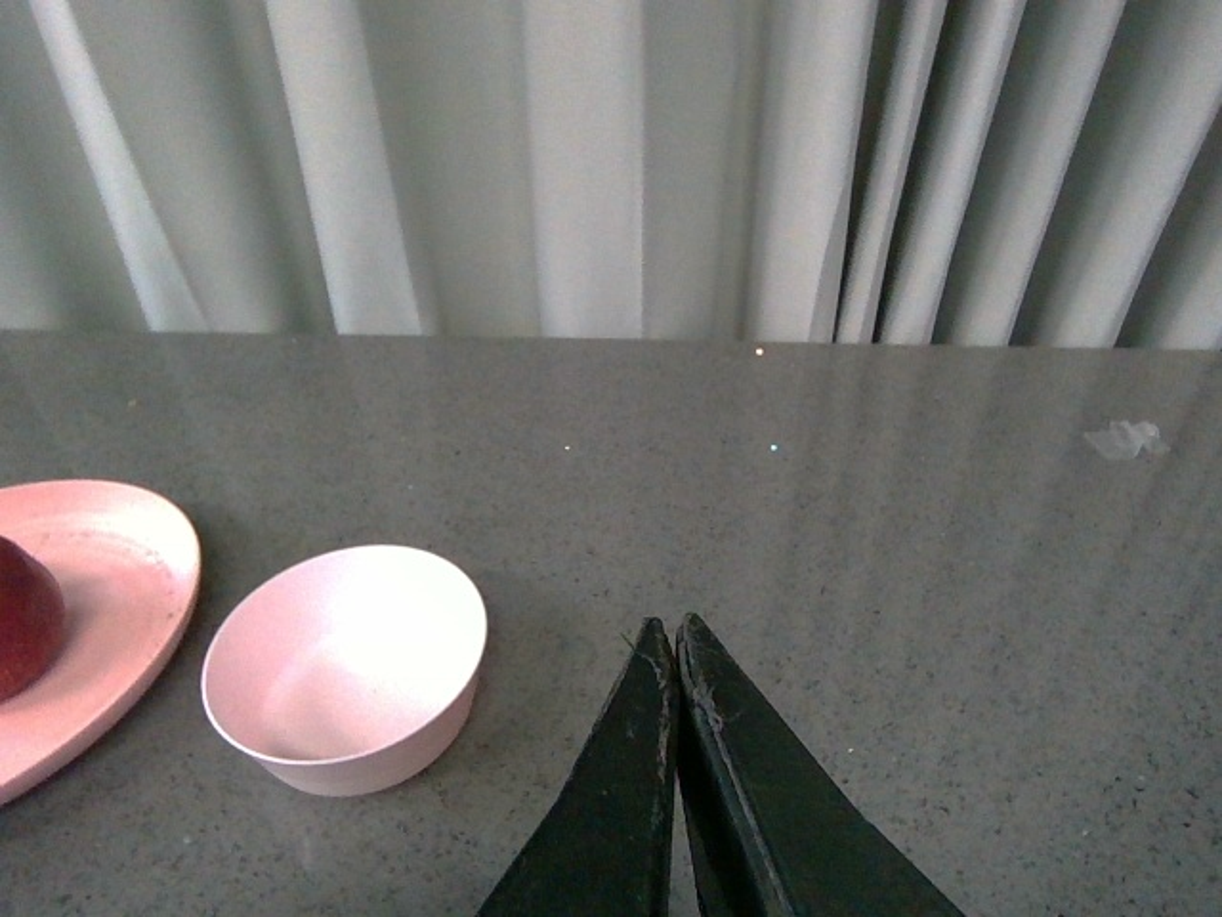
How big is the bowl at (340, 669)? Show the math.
Real size: about 11.9 cm
Edge pixels: (271, 773), (432, 554)
Apparent size = sqrt((432 - 271)^2 + (773 - 554)^2) = 272 px
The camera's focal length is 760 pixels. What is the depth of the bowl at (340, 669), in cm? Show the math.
Depth = focal length * real size / apparent size = 760 * 11.9 / 272 = 33.2 cm
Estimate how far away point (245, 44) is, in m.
0.568
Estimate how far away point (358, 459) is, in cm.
52.1
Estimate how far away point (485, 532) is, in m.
0.458
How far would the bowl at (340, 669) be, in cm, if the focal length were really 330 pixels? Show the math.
Depth = focal length * real size / apparent size = 330 * 11.9 / 272 = 14.4 cm
